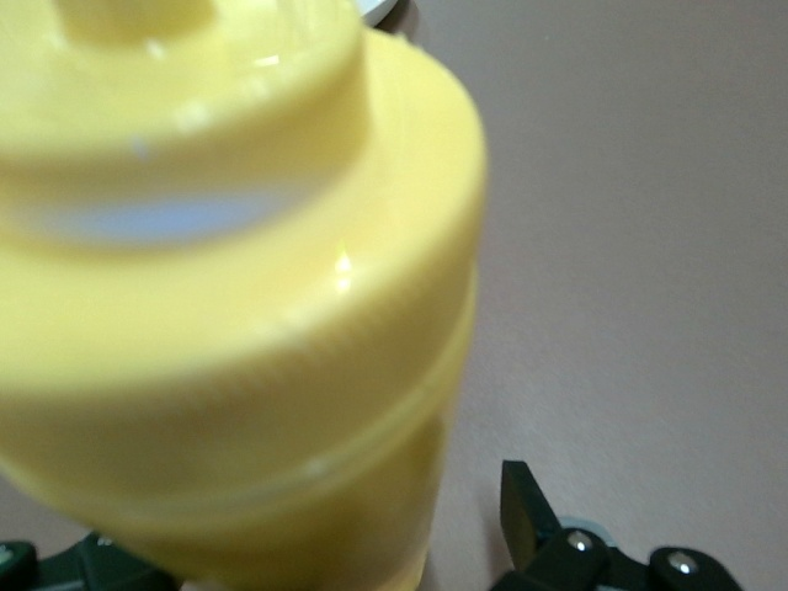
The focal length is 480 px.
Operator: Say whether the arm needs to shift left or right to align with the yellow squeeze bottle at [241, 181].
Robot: left
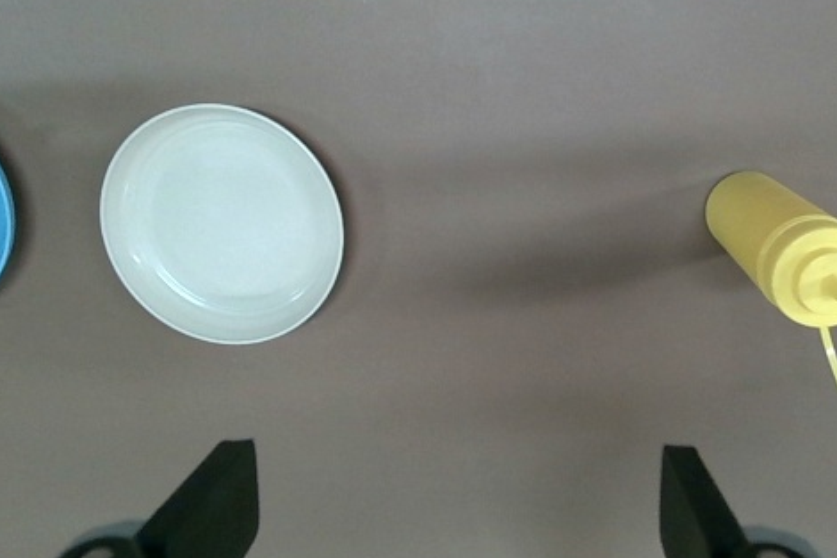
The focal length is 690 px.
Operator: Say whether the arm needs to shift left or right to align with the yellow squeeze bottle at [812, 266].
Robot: right
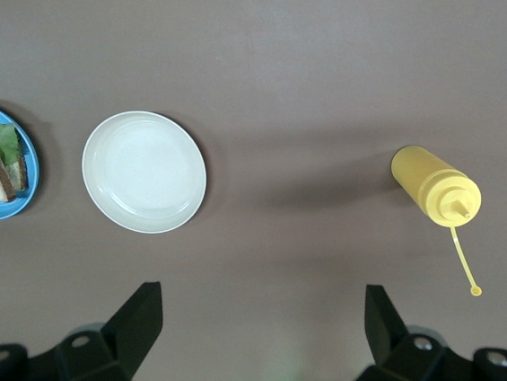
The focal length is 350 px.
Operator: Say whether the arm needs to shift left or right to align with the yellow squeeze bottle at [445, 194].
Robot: right
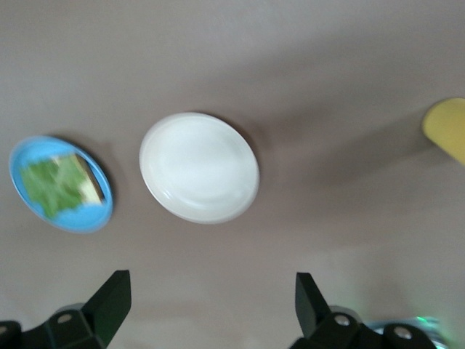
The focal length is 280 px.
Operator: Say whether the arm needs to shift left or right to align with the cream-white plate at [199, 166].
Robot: left
